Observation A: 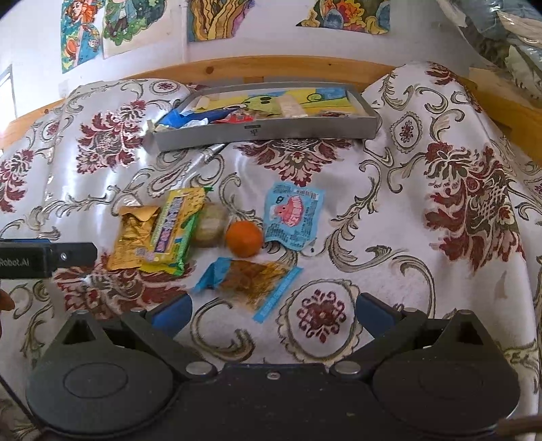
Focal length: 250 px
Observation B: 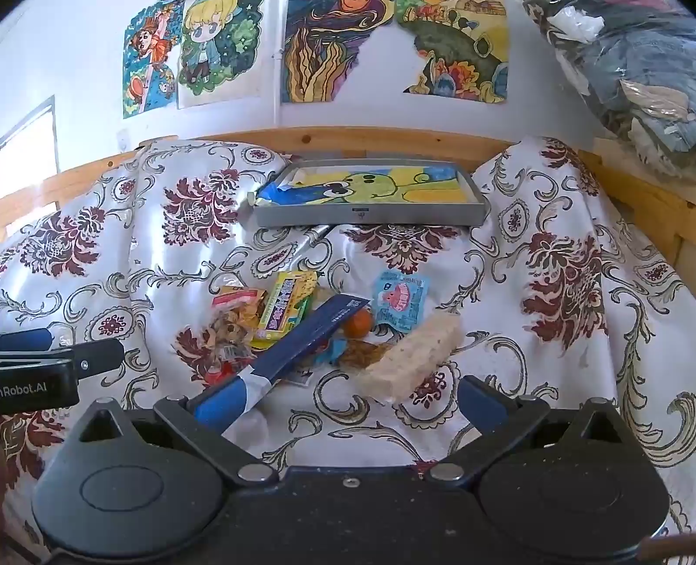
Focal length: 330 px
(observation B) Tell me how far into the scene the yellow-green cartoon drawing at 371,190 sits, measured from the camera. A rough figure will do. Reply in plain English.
The distance from the camera to the yellow-green cartoon drawing at 371,190 is 59 cm.
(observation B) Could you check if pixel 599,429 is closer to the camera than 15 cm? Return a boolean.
True
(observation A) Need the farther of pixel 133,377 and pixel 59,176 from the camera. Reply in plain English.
Comparing pixel 133,377 with pixel 59,176, the object at greater depth is pixel 59,176.
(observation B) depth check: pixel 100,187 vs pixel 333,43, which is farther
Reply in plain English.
Of pixel 100,187 and pixel 333,43, the camera is farther from pixel 333,43.
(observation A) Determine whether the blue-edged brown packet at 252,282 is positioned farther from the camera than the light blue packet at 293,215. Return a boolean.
False
